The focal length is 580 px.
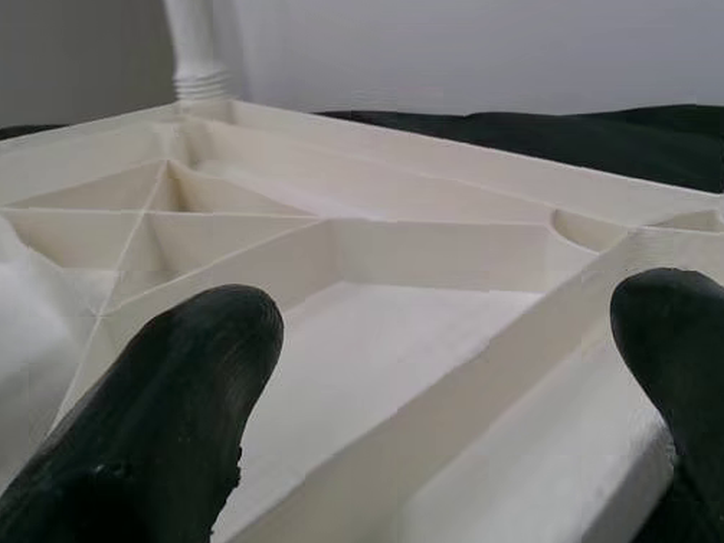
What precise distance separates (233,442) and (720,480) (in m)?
0.065

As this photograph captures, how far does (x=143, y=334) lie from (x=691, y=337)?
0.076 metres

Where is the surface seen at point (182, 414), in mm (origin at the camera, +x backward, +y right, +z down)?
(-68, -20, 16)

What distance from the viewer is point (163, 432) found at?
65 millimetres

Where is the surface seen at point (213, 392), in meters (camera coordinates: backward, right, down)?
(-0.075, -0.019, 0.015)

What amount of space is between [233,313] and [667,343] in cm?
6.3

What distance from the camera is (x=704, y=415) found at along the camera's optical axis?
0.075 meters

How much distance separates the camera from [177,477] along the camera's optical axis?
0.066 m

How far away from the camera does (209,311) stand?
0.084 metres

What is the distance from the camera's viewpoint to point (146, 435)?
0.063 meters

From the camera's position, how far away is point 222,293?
0.093 m

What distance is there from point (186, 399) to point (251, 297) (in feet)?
0.090

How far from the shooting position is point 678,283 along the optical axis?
85 millimetres

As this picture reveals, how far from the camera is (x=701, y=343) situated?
0.075 m

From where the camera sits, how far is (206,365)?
7.5 cm

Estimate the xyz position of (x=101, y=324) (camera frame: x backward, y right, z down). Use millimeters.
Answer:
(-181, -79, 16)
